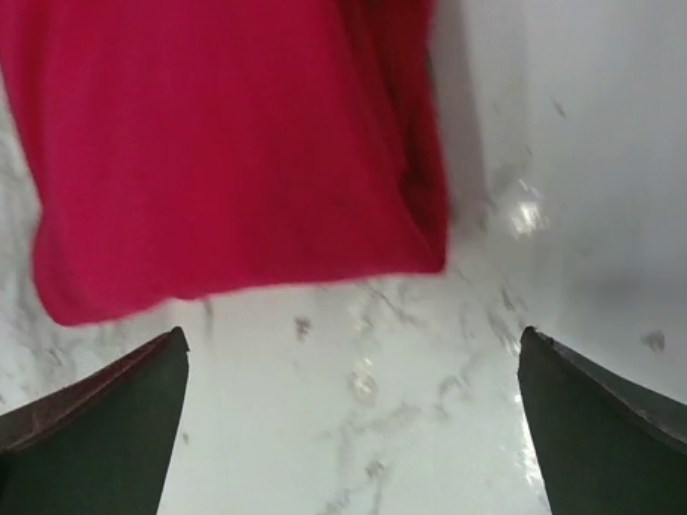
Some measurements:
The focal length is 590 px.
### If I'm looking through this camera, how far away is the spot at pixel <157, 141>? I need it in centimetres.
around 18.9cm

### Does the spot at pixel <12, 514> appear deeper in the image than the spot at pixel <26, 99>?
nope

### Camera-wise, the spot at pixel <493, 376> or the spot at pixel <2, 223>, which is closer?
the spot at pixel <493, 376>

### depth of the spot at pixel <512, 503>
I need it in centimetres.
around 17.5cm

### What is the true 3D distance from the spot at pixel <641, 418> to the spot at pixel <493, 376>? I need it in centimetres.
around 8.5cm

